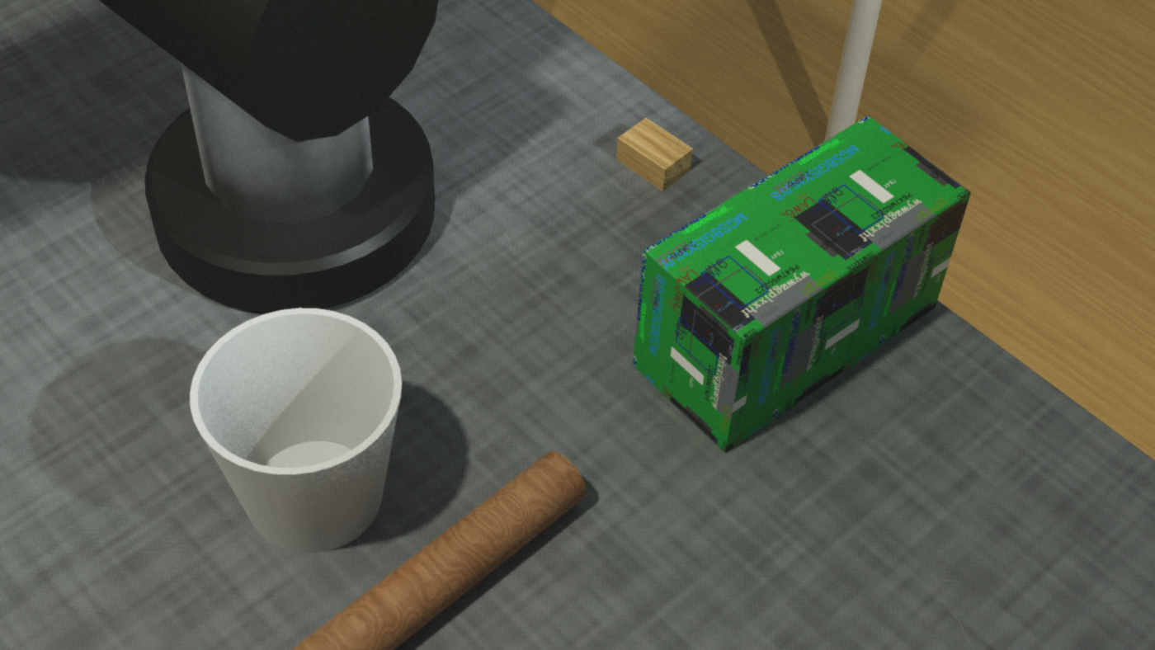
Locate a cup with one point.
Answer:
[301,418]

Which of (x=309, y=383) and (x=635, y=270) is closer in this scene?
(x=309, y=383)

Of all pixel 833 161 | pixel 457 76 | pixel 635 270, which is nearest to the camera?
pixel 833 161

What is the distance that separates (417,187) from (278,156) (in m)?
0.078

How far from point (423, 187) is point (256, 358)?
5.67 inches

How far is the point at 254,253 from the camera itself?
0.738m

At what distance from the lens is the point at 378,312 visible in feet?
2.503

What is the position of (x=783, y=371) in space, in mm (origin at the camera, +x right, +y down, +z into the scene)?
(90, 20, 701)

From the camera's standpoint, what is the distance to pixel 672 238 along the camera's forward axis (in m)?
0.689

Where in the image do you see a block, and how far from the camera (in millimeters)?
[654,153], 816 millimeters

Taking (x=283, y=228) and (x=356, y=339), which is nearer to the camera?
(x=356, y=339)

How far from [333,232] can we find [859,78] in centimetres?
103.4

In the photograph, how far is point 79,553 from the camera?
673mm

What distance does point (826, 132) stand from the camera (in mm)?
1811

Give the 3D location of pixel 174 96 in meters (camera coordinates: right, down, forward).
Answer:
(-0.216, -0.122, 0.855)

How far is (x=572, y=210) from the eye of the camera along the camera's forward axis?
31.89 inches

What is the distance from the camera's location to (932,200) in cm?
70.9

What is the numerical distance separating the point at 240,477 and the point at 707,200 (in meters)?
0.303

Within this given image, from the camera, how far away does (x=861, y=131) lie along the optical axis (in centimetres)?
73.6
